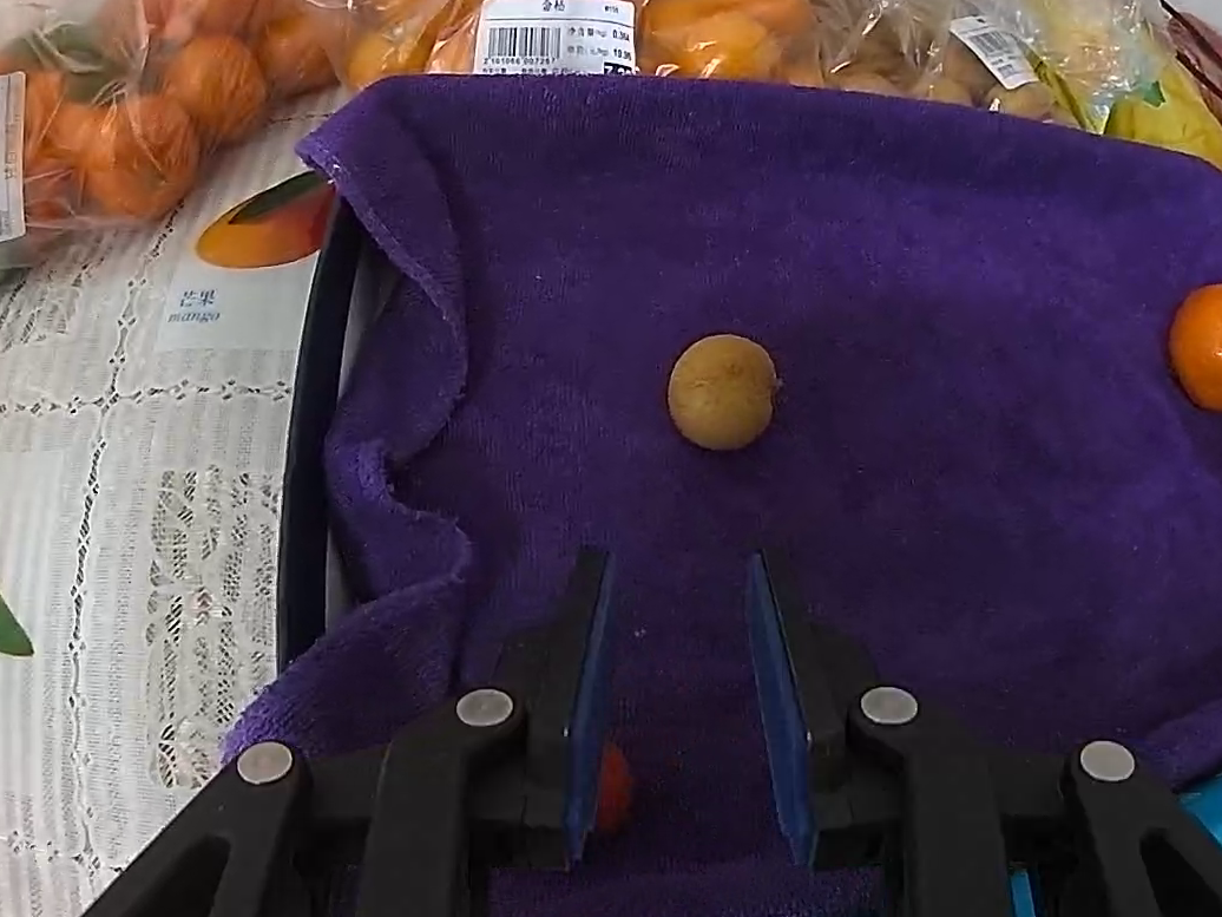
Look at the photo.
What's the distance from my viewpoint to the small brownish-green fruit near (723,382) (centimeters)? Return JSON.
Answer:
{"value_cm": 16.1}
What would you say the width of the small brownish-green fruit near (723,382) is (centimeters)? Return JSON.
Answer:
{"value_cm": 2.4}
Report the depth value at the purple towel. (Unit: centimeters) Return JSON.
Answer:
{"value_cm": 18.2}
